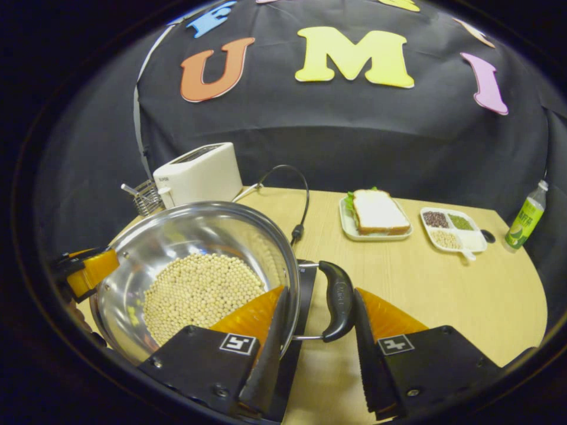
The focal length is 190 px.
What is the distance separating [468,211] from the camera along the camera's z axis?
0.36 m

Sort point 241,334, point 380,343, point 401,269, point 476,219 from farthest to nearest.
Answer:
point 476,219 > point 401,269 > point 241,334 > point 380,343

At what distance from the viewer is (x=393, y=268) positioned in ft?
0.88

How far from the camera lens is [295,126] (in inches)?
21.65

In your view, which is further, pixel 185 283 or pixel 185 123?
pixel 185 123

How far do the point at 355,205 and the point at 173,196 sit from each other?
15.41 inches

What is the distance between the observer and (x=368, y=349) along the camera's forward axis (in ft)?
0.19

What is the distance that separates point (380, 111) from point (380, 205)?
347 mm

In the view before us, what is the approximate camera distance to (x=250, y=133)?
1.966 ft

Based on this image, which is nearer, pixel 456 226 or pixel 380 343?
pixel 380 343

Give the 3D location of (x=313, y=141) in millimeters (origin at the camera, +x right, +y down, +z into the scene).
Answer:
(87, -255, 562)

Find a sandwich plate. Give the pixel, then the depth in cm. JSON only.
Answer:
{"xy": [374, 215], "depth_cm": 34.7}

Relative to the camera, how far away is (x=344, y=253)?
318 millimetres

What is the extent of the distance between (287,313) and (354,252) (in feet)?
0.78

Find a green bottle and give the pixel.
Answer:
(524, 215)

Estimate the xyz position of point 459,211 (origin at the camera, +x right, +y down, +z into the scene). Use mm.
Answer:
(494, -9, 367)

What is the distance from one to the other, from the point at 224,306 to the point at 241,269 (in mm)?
62

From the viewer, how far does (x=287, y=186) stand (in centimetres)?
67.1

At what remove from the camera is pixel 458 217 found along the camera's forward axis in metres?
0.33

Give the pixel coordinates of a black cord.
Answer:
[297, 232]

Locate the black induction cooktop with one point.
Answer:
(303,290)
